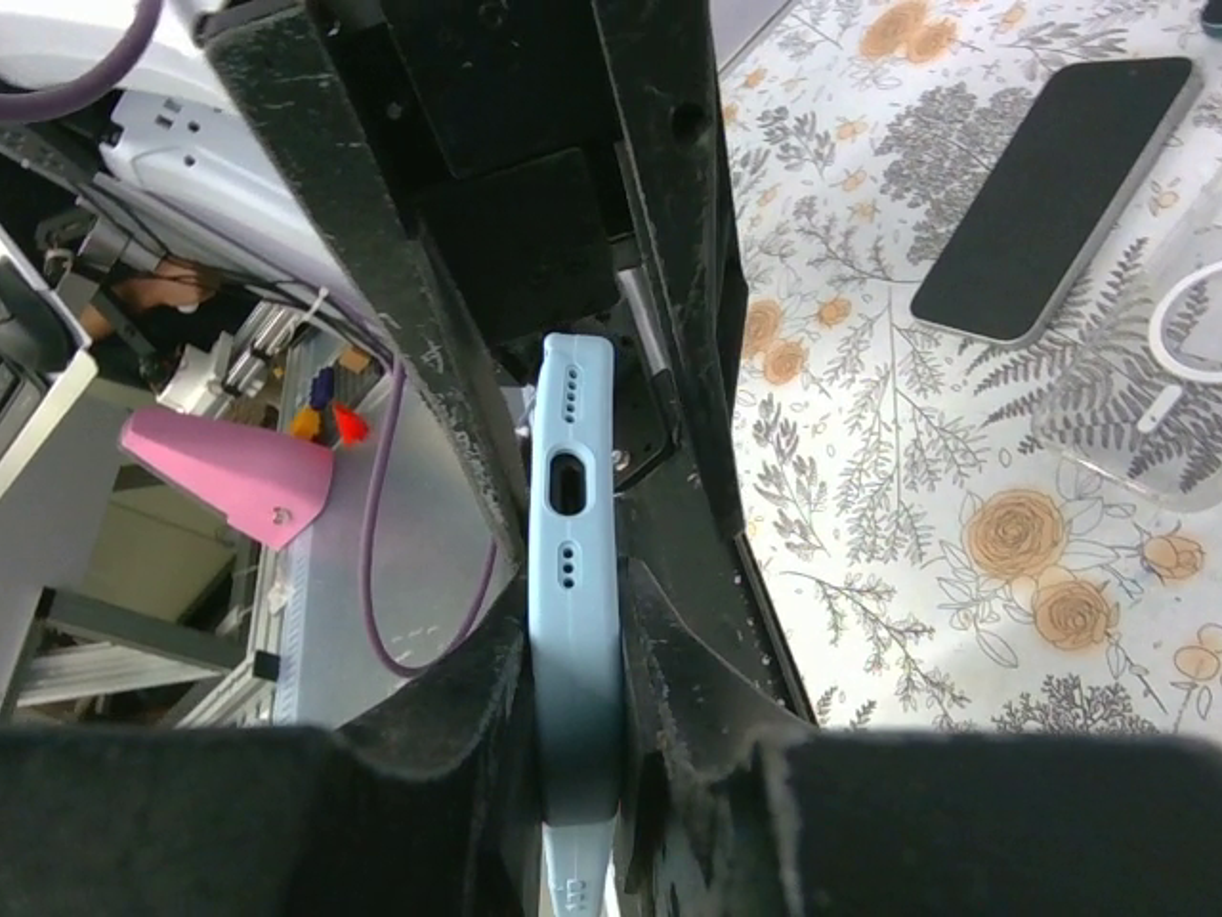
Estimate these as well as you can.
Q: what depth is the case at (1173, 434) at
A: 31.1 cm
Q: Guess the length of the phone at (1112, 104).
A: 14.6 cm
